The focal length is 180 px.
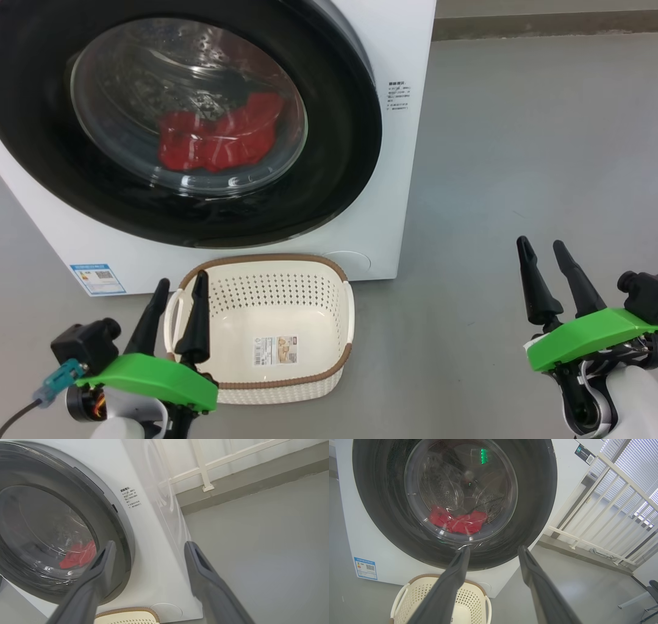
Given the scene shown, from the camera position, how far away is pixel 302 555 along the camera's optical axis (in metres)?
0.68

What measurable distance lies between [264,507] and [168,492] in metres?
0.62

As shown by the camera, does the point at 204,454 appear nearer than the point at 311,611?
No

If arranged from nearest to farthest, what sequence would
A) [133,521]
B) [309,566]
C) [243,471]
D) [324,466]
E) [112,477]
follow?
[112,477] < [133,521] < [309,566] < [324,466] < [243,471]

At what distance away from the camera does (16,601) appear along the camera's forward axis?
1.19 metres

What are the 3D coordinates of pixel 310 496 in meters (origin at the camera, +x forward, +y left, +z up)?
(0.934, -0.722, 0.172)

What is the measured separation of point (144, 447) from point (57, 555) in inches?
18.15

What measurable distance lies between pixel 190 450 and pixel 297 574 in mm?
949

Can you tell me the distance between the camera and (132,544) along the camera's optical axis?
39.8cm

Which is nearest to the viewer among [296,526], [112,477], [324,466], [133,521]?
[112,477]

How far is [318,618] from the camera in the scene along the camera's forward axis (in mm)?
496

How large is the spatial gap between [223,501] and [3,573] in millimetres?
1191

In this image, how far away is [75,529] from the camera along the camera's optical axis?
543mm

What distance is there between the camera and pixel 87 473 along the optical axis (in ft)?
1.06

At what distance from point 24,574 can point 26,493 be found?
25.6cm

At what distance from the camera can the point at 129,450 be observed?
12.96 inches

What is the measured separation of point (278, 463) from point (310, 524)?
601 mm

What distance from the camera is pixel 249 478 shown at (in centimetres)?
119.6

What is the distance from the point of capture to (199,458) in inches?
46.89

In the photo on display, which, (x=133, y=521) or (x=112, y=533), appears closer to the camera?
(x=112, y=533)

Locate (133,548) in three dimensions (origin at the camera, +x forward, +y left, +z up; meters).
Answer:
(0.411, 0.075, -0.040)

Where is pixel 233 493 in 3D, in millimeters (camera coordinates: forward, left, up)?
(1172, -433, 242)

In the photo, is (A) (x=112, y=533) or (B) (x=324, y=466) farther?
(B) (x=324, y=466)
